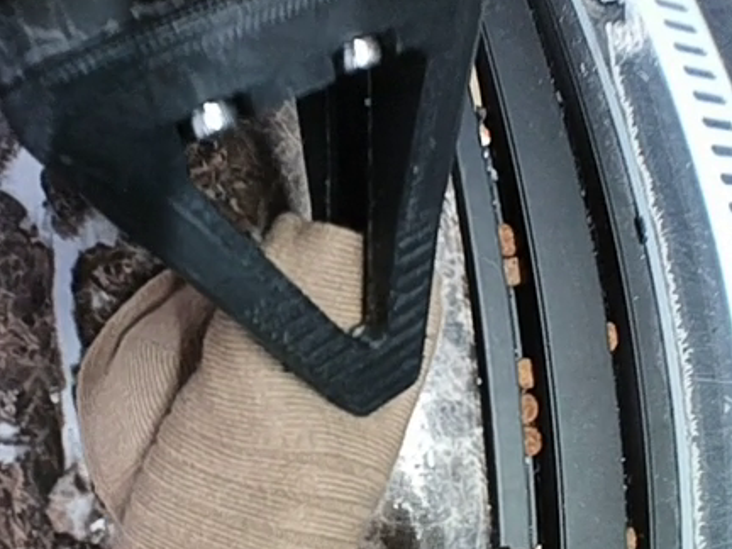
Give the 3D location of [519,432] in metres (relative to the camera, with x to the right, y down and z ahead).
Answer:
(0.038, 0.039, 0.137)

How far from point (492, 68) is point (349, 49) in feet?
0.368

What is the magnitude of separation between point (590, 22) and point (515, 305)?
10.5cm

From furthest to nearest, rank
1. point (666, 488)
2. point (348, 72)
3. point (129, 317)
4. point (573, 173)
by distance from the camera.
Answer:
1. point (573, 173)
2. point (666, 488)
3. point (129, 317)
4. point (348, 72)

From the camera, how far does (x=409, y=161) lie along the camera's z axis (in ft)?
0.280

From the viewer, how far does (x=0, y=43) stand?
46 mm

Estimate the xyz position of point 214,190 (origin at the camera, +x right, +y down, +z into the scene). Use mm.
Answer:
(-37, -21, 138)

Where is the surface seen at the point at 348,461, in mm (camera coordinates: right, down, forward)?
(-3, 32, 97)

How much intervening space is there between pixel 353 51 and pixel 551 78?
0.126m

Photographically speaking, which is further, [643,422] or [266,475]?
[643,422]

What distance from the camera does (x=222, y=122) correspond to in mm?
64

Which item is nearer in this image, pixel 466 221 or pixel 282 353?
pixel 282 353

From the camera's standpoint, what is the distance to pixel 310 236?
0.097 metres

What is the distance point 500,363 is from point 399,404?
0.142ft

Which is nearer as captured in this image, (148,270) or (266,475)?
(266,475)

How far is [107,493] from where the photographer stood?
110mm

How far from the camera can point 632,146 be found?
16.6 cm

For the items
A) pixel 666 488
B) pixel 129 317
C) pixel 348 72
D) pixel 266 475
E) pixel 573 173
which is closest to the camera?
pixel 348 72

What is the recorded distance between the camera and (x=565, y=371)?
14.4 centimetres

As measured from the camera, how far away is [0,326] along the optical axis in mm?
118

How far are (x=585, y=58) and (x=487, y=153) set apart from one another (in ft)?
0.189

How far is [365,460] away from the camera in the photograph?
9.9 centimetres

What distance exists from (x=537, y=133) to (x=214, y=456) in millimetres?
127
